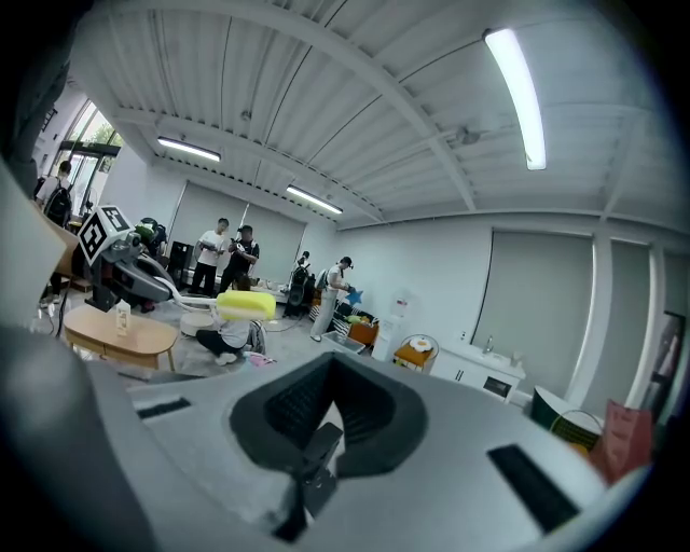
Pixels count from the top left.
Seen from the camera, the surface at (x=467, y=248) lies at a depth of 2.06m.
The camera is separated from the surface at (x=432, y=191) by 2.11m.
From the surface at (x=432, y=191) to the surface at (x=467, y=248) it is 1.01m.
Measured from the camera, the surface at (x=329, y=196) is 3.28m away.
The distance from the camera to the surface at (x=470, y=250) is 2.02m.
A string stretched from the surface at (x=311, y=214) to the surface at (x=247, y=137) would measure 2.75m.
